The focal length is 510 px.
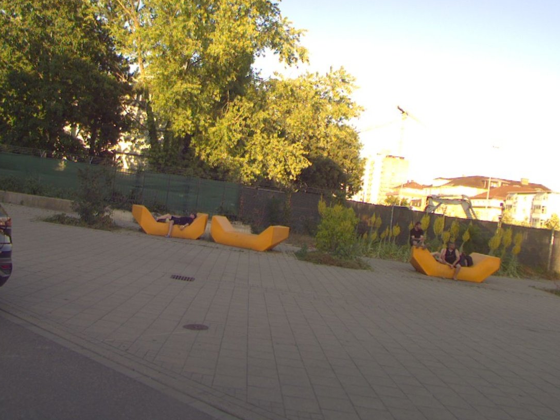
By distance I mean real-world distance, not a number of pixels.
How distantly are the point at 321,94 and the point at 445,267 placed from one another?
21843 mm

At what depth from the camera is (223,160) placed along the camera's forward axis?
3627cm

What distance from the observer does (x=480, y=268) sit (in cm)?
1867

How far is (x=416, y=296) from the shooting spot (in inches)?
504

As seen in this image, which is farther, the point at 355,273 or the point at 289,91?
the point at 289,91

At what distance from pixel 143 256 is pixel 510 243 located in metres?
17.7

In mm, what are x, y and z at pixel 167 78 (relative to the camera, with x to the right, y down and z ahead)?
(-7496, -8411, 32879)

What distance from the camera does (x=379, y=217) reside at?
80.9 feet

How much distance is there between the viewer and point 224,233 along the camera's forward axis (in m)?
18.4

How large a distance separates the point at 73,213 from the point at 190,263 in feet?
36.0

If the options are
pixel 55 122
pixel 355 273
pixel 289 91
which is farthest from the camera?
pixel 289 91

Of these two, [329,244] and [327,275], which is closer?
[327,275]

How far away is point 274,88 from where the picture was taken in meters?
36.2

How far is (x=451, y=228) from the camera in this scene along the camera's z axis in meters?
24.5

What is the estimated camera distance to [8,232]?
5.08 meters

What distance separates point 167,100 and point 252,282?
24862 mm

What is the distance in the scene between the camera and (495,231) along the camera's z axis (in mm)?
25596

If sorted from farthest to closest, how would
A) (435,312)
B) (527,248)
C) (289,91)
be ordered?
(289,91) > (527,248) > (435,312)

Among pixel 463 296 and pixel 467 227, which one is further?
pixel 467 227

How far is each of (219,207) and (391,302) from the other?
1204 cm

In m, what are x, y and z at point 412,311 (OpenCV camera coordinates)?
(2.64, 1.96, 10.83)

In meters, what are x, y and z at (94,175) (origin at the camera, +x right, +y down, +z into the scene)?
(-6.89, -1.23, 18.13)

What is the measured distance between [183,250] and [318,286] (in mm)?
4592
